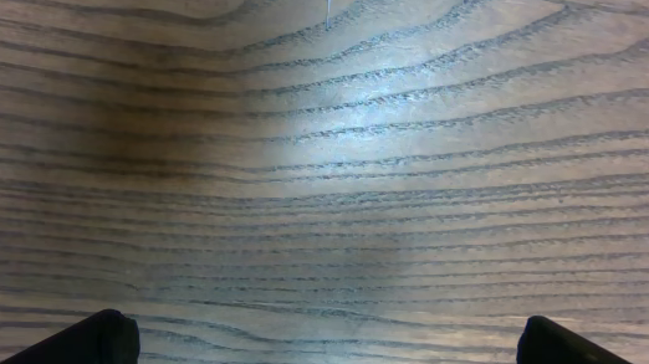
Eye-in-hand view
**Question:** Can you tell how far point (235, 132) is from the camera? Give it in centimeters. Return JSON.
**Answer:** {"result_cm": 13.7}

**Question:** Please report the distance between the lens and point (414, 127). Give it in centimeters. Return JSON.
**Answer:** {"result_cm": 14.4}

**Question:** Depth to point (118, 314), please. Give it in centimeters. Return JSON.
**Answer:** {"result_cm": 9.2}

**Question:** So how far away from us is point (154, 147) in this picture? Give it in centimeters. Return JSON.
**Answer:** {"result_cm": 13.5}

